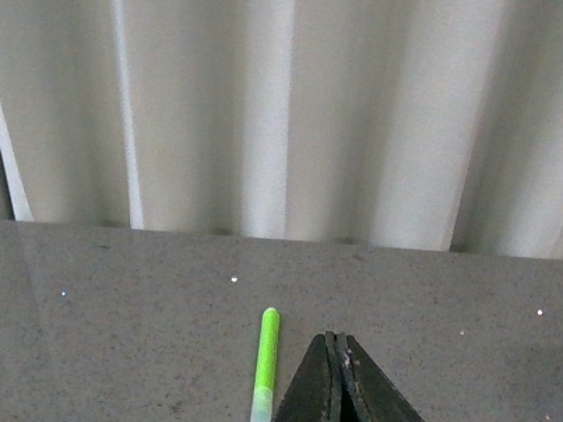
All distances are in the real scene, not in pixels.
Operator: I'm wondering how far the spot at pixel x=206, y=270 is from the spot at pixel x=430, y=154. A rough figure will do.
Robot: Looks like 26 cm.
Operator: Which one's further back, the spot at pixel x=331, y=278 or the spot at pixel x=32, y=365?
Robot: The spot at pixel x=331, y=278 is the more distant one.
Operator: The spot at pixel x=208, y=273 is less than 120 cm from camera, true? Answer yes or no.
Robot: Yes.
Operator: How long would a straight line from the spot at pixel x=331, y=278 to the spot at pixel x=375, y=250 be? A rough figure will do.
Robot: Close to 8 cm.
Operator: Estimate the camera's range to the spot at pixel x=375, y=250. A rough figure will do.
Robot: The depth is 64 cm.
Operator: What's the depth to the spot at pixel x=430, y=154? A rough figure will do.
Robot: Around 58 cm.
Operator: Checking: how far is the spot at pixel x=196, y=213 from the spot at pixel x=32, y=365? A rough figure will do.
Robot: I get 27 cm.
